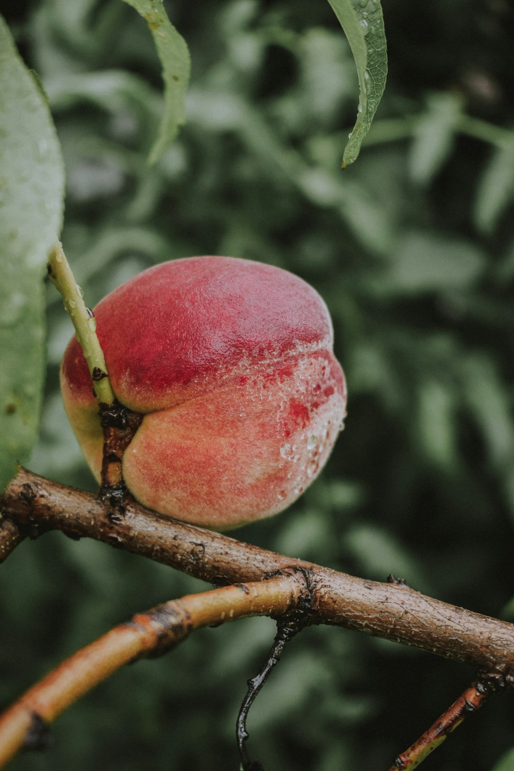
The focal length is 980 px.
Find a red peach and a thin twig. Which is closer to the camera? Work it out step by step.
Red peach: pixel (214, 388), depth: about 22.8 cm
Thin twig: pixel (81, 323), depth: about 20.3 cm
Compare the depths: 20.3 < 22.8
Closer: thin twig
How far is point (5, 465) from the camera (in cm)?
16.9
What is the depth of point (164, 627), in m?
0.172
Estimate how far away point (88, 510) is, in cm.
21.7
